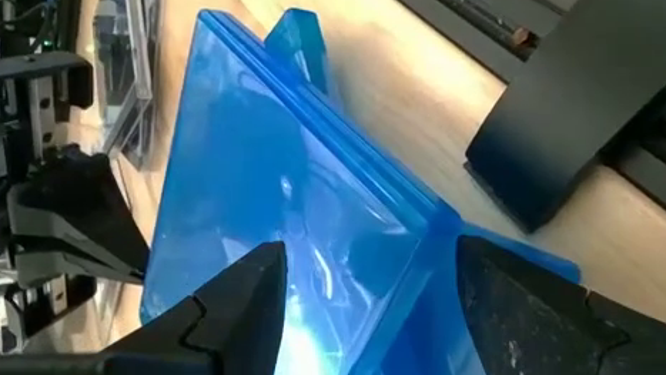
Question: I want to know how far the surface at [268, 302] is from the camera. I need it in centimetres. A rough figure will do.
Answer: about 9 cm

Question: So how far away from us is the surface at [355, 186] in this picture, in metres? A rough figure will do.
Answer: about 0.11 m

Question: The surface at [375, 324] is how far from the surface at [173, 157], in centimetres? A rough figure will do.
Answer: about 12 cm

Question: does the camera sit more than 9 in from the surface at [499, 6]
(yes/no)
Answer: no

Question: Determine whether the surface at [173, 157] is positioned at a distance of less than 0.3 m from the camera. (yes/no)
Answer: yes

